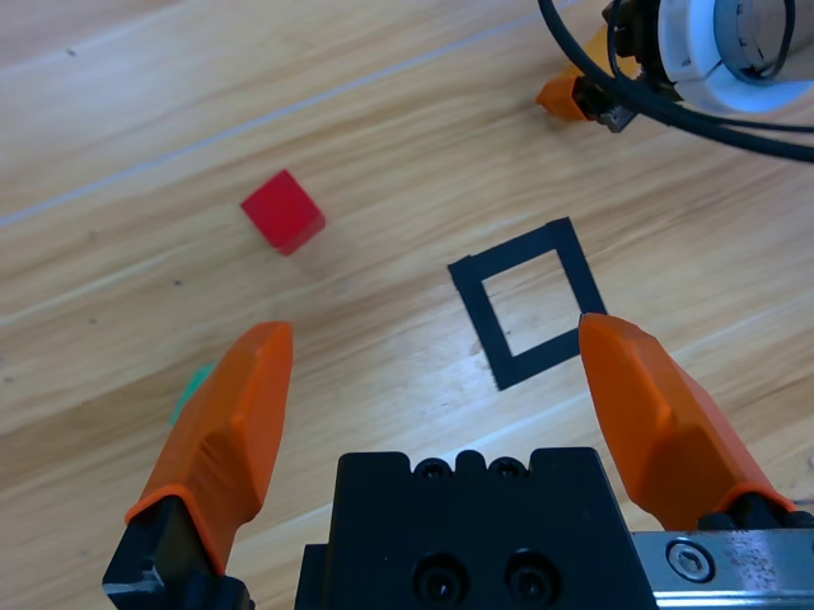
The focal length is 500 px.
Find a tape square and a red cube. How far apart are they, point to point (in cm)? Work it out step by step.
Tape square: at (529, 301), depth ≈ 38.2 cm
Red cube: at (281, 211), depth ≈ 33.0 cm
Difference in the image plane ≈ 18.6 cm
Depth difference = 38.2 − 33.0 = 5.2 cm
Total distance = √(difference in the image plane² + depth difference²) = √(18.6² + 5.2²) = 19.3 cm
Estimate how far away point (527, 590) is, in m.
0.065
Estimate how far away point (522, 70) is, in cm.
38.3
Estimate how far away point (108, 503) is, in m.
0.360
